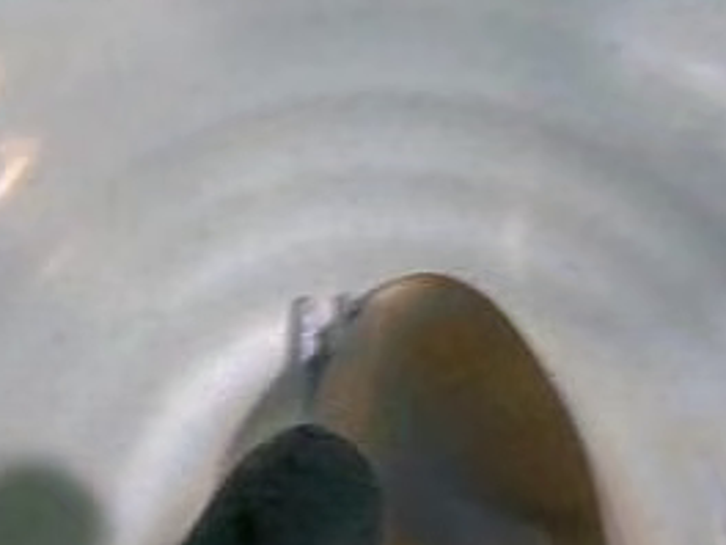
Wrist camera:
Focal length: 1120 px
The range from the camera to the point at (642, 364) is 16.4 centimetres.
The range from the camera to the point at (592, 518) is 15.4 centimetres.
The range from the camera to the point at (669, 447) is 16.5 centimetres.
